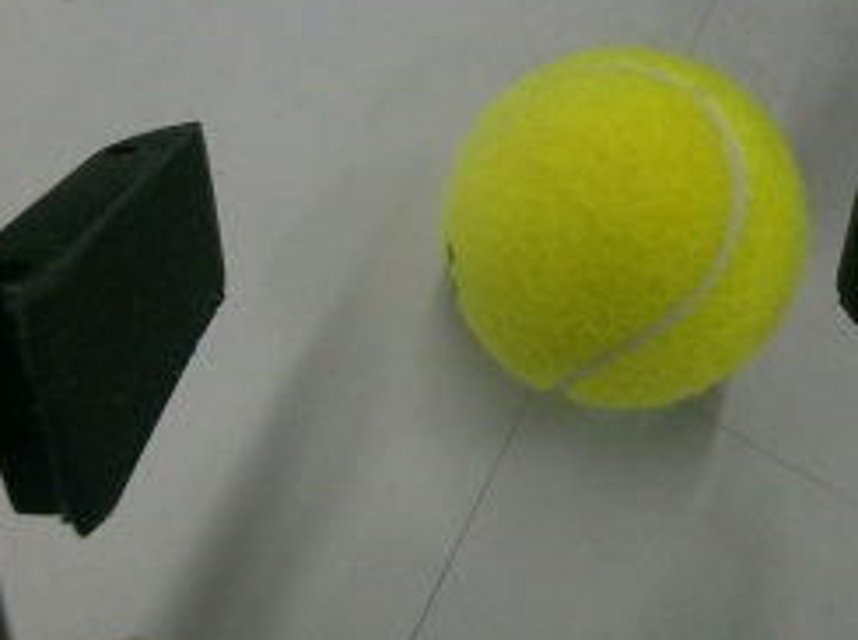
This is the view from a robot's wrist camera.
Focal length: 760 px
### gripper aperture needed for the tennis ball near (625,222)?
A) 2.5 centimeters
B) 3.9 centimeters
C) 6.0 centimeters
C) 6.0 centimeters

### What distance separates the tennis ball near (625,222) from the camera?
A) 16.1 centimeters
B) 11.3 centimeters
B) 11.3 centimeters

